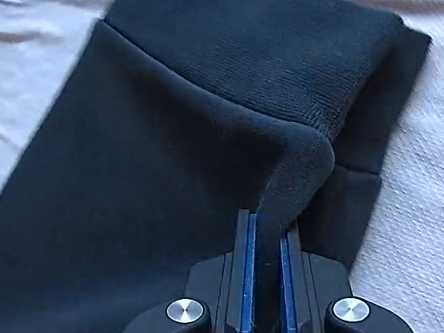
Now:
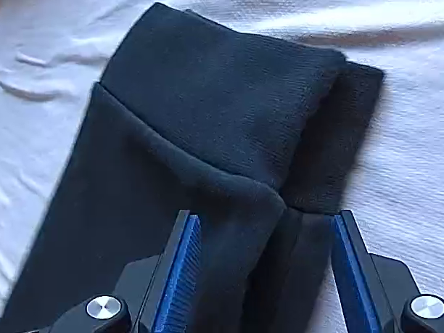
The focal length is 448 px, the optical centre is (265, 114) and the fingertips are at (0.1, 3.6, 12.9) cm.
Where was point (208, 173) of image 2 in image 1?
[254, 119]
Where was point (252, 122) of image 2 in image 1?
[306, 72]
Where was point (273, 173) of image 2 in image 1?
[329, 125]
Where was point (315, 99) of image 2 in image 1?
[375, 57]
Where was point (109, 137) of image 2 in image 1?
[114, 79]
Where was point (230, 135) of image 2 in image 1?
[278, 83]
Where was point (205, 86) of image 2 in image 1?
[243, 32]
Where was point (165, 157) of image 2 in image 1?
[194, 102]
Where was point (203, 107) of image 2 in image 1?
[241, 53]
